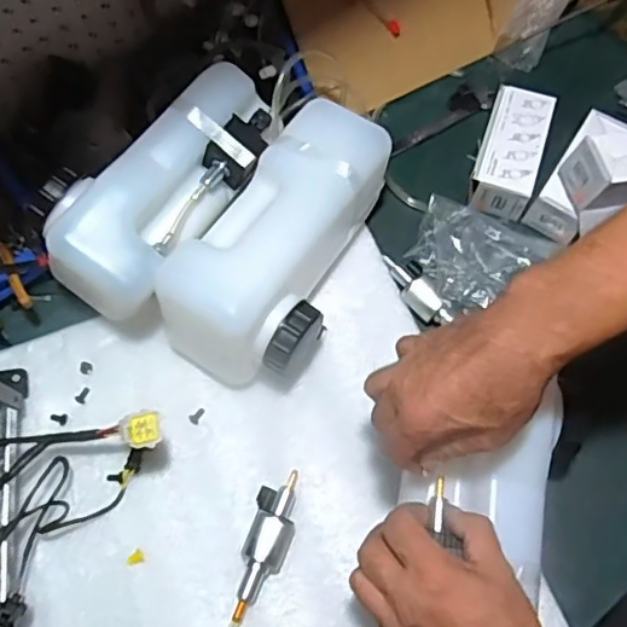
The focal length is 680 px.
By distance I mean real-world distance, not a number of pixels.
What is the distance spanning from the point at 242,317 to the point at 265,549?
0.192 m

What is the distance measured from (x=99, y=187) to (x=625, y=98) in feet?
1.898

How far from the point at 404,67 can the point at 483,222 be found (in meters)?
0.216

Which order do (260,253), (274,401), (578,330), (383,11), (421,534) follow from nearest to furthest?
(578,330) < (421,534) < (260,253) < (274,401) < (383,11)

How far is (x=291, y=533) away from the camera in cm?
57.5

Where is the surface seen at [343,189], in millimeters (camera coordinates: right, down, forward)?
(27, -110, 591)

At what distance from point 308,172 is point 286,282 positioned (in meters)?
0.100

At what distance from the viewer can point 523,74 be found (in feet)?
2.581

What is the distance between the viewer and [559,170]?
680mm

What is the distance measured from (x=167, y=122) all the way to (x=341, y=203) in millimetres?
175

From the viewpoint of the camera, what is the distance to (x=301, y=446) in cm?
62.7

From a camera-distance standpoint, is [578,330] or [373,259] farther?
[373,259]

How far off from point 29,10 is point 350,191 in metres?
0.367

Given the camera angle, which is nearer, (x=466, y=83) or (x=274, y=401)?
(x=274, y=401)

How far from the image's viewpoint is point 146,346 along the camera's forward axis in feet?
2.144

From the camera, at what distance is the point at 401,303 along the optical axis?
683 millimetres

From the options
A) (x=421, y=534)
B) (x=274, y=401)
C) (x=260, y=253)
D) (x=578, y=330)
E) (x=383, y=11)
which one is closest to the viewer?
(x=578, y=330)

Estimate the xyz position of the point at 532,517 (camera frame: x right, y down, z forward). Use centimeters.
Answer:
(15.8, 14.7, 50.3)

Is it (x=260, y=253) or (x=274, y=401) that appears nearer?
(x=260, y=253)

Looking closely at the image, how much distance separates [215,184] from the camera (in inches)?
24.38

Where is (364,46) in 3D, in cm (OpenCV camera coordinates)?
(5.6, -29.7, 73.6)

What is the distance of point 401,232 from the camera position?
707mm

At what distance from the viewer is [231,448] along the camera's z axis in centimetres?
62.6
